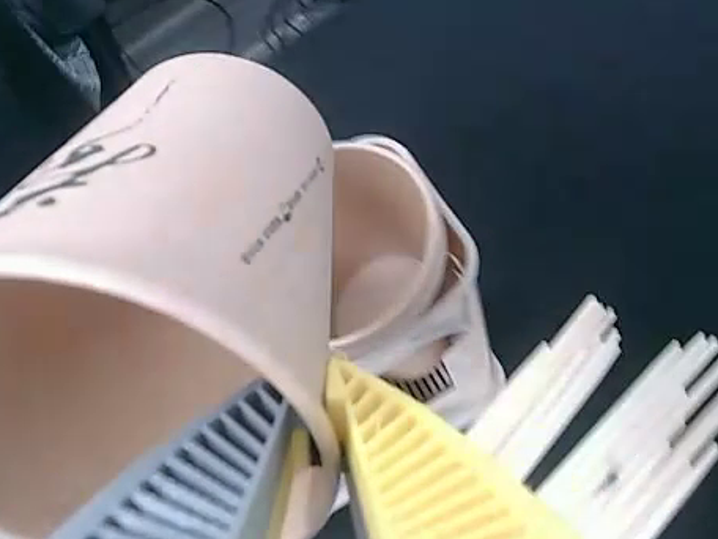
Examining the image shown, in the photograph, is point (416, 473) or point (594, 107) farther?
point (594, 107)

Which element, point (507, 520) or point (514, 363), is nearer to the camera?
point (507, 520)

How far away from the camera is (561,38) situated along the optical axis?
46.1 centimetres

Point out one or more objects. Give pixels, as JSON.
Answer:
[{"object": "stacked cups", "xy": [386, 260]}]

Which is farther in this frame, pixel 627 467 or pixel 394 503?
pixel 627 467

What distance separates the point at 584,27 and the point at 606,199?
12.8 cm

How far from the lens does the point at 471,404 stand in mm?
361

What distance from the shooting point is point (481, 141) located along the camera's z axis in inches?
17.51

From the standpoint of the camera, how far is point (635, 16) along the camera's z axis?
454 mm

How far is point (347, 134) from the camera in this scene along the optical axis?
1.550 feet

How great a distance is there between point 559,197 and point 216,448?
13.66 inches

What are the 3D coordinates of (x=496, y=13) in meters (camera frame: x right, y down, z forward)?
(0.094, -0.174, 0.484)

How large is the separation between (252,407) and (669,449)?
11.41 inches

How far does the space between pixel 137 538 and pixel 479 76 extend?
0.424 metres

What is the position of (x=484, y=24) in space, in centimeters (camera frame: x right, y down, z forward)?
(8.5, -16.6, 48.2)

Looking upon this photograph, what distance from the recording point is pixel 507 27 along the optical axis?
18.74 inches

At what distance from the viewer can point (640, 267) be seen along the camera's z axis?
1.265 feet

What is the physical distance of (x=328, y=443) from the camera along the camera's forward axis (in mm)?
118
